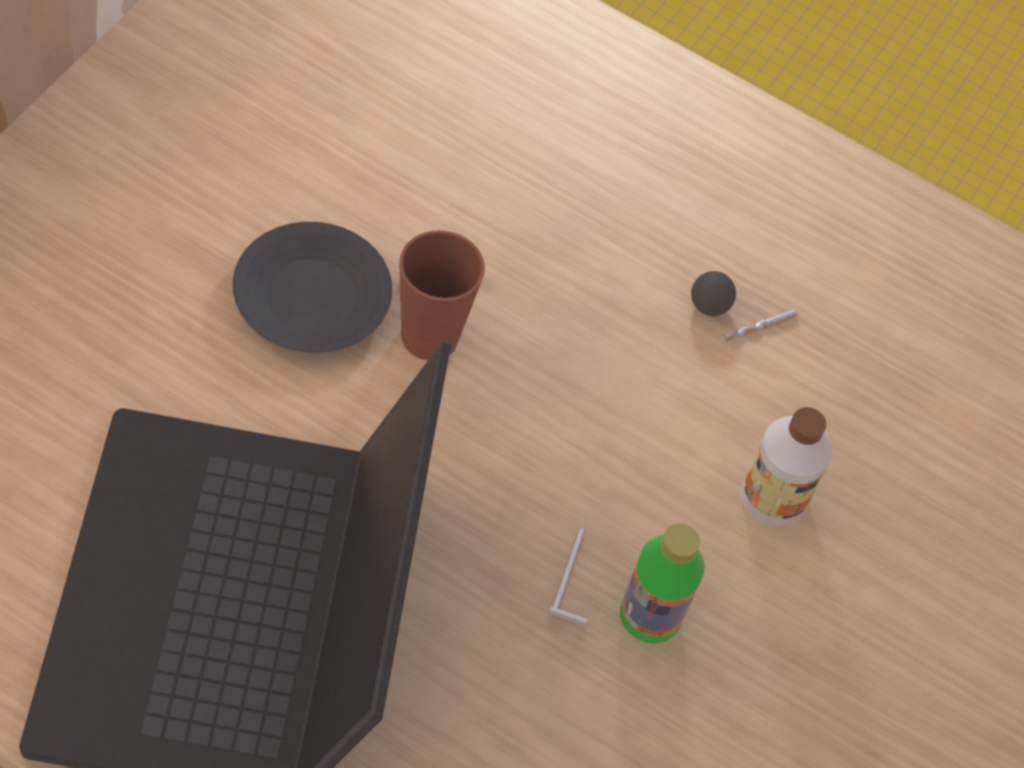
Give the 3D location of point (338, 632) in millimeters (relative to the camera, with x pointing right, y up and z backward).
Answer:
(-140, -201, -1709)

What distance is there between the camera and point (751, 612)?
72.45 inches

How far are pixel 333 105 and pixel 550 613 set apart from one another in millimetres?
582

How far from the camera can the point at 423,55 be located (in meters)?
2.13

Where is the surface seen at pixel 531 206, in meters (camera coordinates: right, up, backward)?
(0.019, 0.172, -2.046)

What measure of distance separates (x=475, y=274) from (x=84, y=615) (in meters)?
0.45

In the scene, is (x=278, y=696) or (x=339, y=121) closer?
(x=278, y=696)

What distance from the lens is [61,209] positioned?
1.97m

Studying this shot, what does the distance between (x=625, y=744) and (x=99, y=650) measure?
441 mm

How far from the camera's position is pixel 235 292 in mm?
1925

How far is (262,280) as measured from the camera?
6.400ft

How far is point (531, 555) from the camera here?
1.84 metres

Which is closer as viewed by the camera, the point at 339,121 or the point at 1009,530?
the point at 1009,530

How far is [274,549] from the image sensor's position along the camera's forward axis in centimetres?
179.9

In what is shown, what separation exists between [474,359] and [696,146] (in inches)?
13.78

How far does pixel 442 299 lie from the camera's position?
1.83 meters

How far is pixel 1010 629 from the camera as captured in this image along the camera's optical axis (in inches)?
73.39

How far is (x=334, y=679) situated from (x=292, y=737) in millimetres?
79

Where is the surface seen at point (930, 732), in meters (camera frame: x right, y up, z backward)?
(0.357, -0.297, -1.801)

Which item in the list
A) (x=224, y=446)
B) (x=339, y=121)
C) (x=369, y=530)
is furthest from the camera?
(x=339, y=121)

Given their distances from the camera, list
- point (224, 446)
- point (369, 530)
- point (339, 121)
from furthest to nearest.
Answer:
point (339, 121) → point (224, 446) → point (369, 530)

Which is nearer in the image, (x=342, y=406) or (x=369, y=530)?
(x=369, y=530)

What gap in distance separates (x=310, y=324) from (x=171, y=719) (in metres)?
0.41
